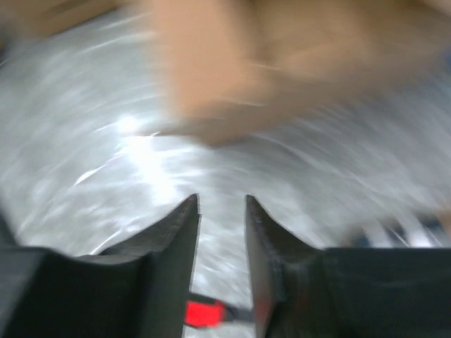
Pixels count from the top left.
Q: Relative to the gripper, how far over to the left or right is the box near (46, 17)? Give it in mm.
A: Looks like 212 millimetres to the left.
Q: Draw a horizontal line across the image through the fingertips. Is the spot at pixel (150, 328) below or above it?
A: In the image, the spot at pixel (150, 328) is below the fingertips.
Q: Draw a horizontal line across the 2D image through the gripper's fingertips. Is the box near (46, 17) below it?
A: No.
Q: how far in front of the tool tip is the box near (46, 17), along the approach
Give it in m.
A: 0.255 metres from the fingertips.
